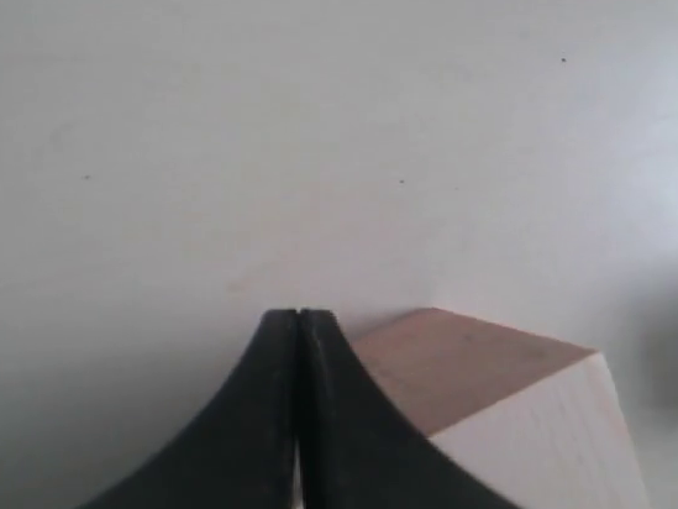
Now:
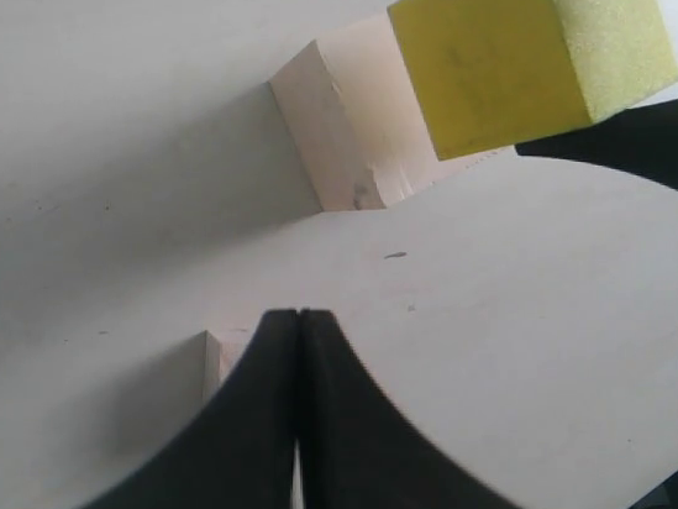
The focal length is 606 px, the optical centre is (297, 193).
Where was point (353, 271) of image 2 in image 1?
out of view
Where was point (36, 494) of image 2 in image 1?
out of view
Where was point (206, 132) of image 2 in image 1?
out of view
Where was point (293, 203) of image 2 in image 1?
out of view
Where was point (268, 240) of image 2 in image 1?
out of view
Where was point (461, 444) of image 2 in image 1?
out of view
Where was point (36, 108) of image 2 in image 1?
out of view
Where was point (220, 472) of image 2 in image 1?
on the gripper
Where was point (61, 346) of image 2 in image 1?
out of view
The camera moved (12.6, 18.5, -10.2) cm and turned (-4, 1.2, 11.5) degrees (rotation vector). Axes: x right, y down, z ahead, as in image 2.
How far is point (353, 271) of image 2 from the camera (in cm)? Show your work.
Match in image 1: out of view, so can't triangulate
Estimated depth ≈ 34.3 cm
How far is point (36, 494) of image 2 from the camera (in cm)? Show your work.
Match in image 1: out of view, so can't triangulate
Estimated depth ≈ 29.0 cm
